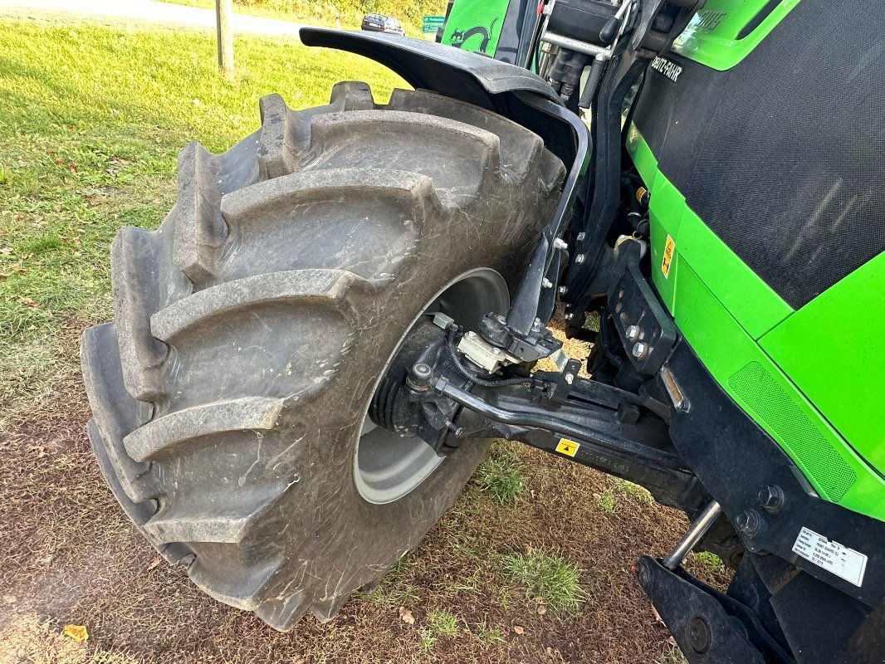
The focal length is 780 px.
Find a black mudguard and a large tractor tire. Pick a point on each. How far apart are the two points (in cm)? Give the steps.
Black mudguard: pixel (505, 102), depth ≈ 213.5 cm
Large tractor tire: pixel (304, 339), depth ≈ 158.9 cm
Difference in the image plane ≈ 78.8 cm
Depth difference = 213.5 − 158.9 = 54.6 cm
Distance = √(difference in the image plane² + depth difference²) = √(78.8² + 54.6²) = 95.9 cm
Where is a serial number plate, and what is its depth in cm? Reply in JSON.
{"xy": [831, 556], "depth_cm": 143.3}
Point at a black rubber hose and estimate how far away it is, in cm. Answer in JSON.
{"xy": [474, 377], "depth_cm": 202.4}
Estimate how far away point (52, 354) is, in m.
2.955
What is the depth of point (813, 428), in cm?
146.9
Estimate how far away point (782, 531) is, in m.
1.534
